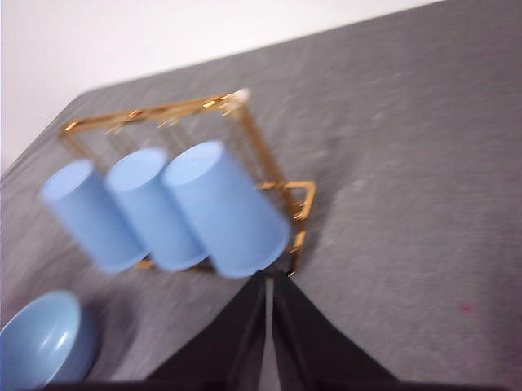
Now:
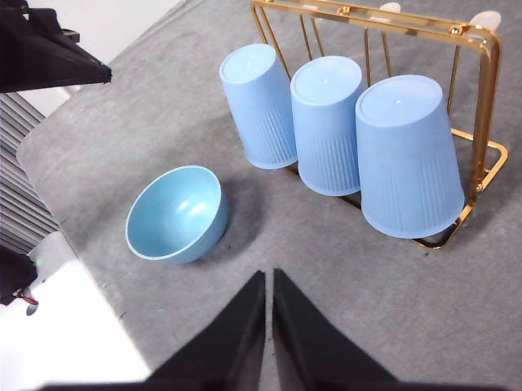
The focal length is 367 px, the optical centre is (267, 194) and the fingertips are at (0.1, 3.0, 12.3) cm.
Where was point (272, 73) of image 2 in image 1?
[93, 181]
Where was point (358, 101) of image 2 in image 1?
[166, 173]
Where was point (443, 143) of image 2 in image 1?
[240, 181]
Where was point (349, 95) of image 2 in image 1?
[159, 172]
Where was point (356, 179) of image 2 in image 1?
[203, 243]
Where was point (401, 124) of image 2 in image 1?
[200, 175]
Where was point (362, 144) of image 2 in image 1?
[184, 204]
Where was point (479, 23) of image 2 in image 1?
[230, 95]
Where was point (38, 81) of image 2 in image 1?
out of view
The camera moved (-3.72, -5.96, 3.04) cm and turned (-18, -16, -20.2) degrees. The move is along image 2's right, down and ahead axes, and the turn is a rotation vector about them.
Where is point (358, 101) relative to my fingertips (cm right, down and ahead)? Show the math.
In image 1: (166, 173)
Lens distortion: small
Without the rotation = (166, 173) rotated by (18, 16, 20.2) degrees = (301, 38)
Shift in y = 38 − 101 = -63 px
Pixels from centre = 38 − 194 = -156 px
Depth = (focal length × move down − pixels from centre × move ahead) / shift = (367 × (-5.96) − (-156) × 3.04) / (-63) = (-2187.32 − (-474.24)) / (-63) = -1713.08 / (-63) = 27.2 cm
Right of the camera = (x − centre x) × depth / focal length = (358 − 267) × 27.2 / 367 = 6.7 cm
Down from the camera = (y − centre y) × depth / focal length = (101 − 194) × 27.2 / 367 = -6.9 cm
Offset = (right, down, depth) − fingertips = (6.7, -6.9, 27.2) − (0.1, 3.0, 12.3) = (6.6, -9.9, 14.9) cm
Between the fingers? no
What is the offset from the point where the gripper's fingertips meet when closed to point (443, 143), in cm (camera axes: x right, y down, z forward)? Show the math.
In image 1: (240, 181)
Lens distortion: small
Without the rotation = (240, 181) rotated by (18, 16, 20.2) degrees = (372, 70)
Shift in y = 70 − 143 = -73 px
Pixels from centre = 70 − 194 = -124 px
Depth = (focal length × move down − pixels from centre × move ahead) / shift = (367 × (-5.96) − (-124) × 3.04) / (-73) = (-2187.32 − (-376.96)) / (-73) = -1810.36 / (-73) = 24.8 cm
Right of the camera = (x − centre x) × depth / focal length = (443 − 267) × 24.8 / 367 = 11.9 cm
Down from the camera = (y − centre y) × depth / focal length = (143 − 194) × 24.8 / 367 = -3.4 cm
Offset = (right, down, depth) − fingertips = (11.9, -3.4, 24.8) − (0.1, 3.0, 12.3) = (11.8, -6.4, 12.5) cm
Between the fingers? no
